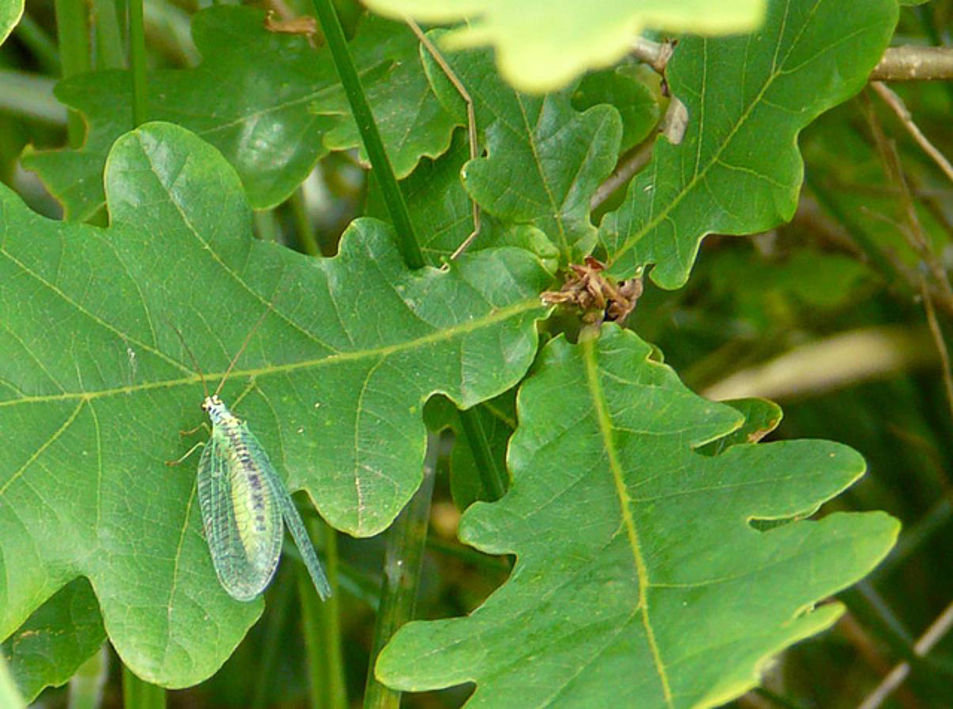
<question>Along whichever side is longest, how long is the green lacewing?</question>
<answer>2.2 cm</answer>
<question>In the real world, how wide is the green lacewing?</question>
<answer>0.7 cm</answer>
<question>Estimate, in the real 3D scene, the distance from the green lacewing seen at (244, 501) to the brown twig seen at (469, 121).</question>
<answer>3.8 cm</answer>
